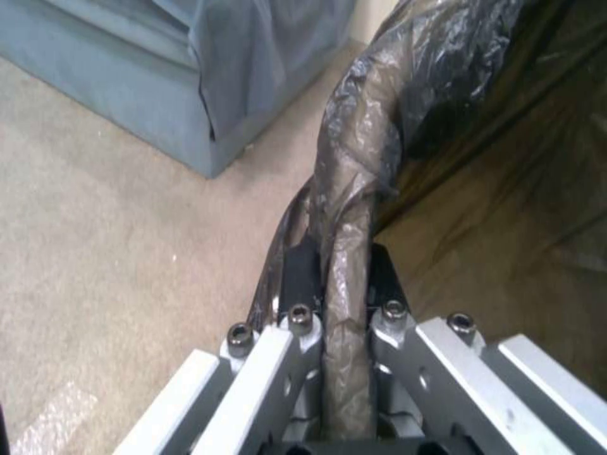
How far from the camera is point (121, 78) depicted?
22.90 inches

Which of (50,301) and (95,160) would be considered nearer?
(50,301)

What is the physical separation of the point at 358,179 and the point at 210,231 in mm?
485

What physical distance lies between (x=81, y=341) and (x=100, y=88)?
412 mm

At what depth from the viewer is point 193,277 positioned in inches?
19.75

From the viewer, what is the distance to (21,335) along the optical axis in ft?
1.341

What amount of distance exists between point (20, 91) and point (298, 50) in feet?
2.034

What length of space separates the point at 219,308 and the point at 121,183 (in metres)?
0.290

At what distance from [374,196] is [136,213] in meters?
0.553

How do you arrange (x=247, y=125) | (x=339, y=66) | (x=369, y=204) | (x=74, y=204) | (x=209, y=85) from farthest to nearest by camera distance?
(x=339, y=66) → (x=247, y=125) → (x=74, y=204) → (x=209, y=85) → (x=369, y=204)

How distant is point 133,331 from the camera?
43.9 centimetres

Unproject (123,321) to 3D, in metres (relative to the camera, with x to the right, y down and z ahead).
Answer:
(-0.260, 0.100, 0.446)

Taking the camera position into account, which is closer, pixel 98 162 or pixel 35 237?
pixel 35 237

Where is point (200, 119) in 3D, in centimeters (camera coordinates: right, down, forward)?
(-17.9, -14.5, 54.2)

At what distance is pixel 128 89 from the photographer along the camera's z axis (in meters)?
0.591

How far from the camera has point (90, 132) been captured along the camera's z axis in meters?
0.654

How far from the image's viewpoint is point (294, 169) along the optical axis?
687 mm

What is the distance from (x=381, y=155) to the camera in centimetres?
11.1

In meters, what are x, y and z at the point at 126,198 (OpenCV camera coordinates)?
(-0.328, -0.043, 0.570)

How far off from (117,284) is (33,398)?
143 mm

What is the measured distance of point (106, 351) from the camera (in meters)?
0.419

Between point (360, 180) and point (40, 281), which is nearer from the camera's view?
point (360, 180)

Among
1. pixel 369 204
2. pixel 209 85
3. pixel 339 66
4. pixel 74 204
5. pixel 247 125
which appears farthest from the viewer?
pixel 339 66
